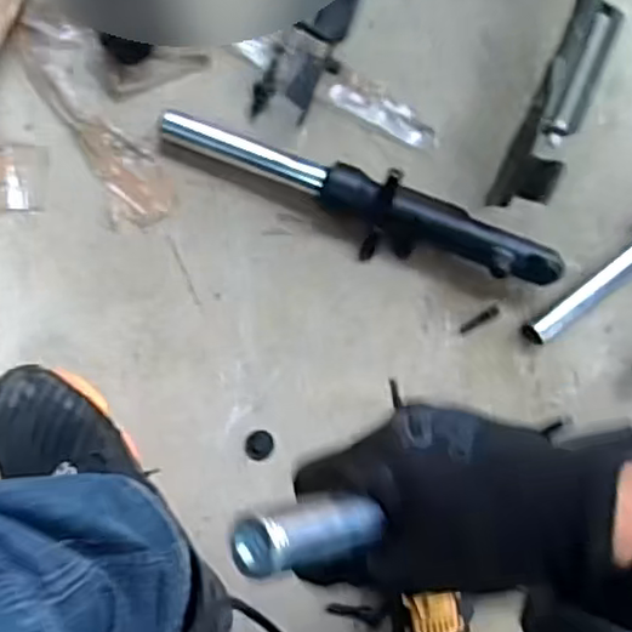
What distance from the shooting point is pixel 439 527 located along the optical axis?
0.314 metres

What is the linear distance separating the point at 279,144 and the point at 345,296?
14.5 cm

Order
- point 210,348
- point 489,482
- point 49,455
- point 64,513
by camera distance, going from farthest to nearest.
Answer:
1. point 210,348
2. point 49,455
3. point 64,513
4. point 489,482

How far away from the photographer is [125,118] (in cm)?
67.5

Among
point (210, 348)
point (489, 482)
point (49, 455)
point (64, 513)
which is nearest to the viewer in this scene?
point (489, 482)

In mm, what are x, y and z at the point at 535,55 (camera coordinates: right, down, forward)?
(199, -235, 738)

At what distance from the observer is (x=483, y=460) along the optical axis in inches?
12.57

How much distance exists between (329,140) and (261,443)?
0.273 meters

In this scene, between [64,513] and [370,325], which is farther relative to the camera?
[370,325]

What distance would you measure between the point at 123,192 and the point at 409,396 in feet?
0.984

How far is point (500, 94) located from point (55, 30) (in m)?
0.393

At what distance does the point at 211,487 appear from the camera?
25.48 inches

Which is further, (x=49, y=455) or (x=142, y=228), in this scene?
(x=142, y=228)

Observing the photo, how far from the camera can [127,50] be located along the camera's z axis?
2.222 feet

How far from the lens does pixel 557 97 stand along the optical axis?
0.689 meters

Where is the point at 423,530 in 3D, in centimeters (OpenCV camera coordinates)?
(4.3, 8.6, 31.5)

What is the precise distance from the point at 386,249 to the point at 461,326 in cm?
9.6

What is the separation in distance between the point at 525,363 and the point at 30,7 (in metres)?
0.514

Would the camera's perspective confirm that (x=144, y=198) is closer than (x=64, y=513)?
No

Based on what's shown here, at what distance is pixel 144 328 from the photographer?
66.7cm

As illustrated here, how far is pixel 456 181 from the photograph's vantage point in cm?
71.9

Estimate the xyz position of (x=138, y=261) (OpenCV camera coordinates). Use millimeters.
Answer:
(-151, -46, 673)

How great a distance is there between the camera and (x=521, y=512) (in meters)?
0.307
